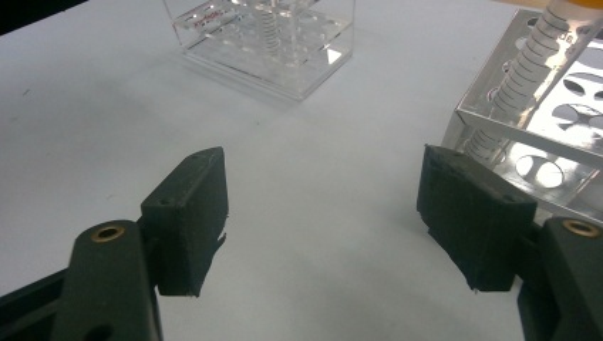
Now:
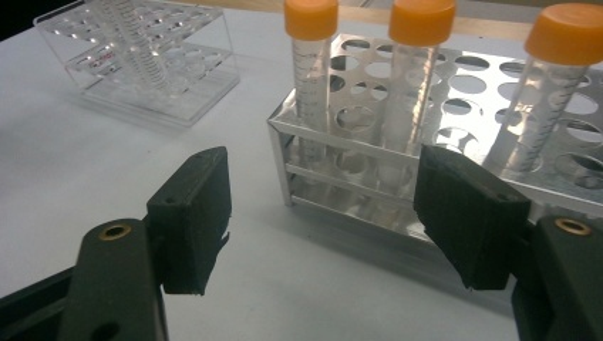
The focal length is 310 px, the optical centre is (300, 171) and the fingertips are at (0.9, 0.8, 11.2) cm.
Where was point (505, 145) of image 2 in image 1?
out of view
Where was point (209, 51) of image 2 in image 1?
[325, 19]
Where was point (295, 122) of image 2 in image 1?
[489, 115]
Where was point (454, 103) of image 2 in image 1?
out of view
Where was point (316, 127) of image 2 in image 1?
[514, 122]
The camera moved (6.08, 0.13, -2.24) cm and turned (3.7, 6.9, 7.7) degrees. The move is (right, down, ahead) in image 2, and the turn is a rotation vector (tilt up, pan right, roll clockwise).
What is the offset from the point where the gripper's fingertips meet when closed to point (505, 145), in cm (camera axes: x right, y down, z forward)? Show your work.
In image 1: out of view, so can't triangulate
Depth ≈ 12.0 cm
Right of the camera = (x - centre x) · depth / focal length = (505 - 300) · 12.0 / 310 = 7.9 cm
Down from the camera = (y - centre y) · depth / focal length = (145 - 171) · 12.0 / 310 = -1.0 cm
From the fingertips = (right, down, depth) - fingertips = (7.9, -1.0, 12.0) - (0.9, 0.8, 11.2) = (7.0, -1.8, 0.8) cm
Between the fingers? no
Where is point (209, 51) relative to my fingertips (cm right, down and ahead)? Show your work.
In image 1: (325, 19)
Lens distortion: small
With the camera's turn undone = (325, 19) rotated by (-3.7, -6.9, -7.7) degrees = (269, 43)
Disparity in x = 269 - 209 = 60 px
Pixels from centre = 269 - 300 = -31 px
Depth = (focal length · move right - pixels from centre · move ahead) / disparity = (310 · 6.08 - (-31) · (-2.24)) / 60 = (1884.8 - 69.44) / 60 = 1815.36 / 60 = 30.3 cm
Right of the camera = (x - centre x) · depth / focal length = (209 - 300) · 30.3 / 310 = -8.9 cm
Down from the camera = (y - centre y) · depth / focal length = (51 - 171) · 30.3 / 310 = -11.7 cm
From the fingertips = (right, down, depth) - fingertips = (-8.9, -11.7, 30.3) - (0.9, 0.8, 11.2) = (-9.8, -12.5, 19.1) cm
Between the fingers? no
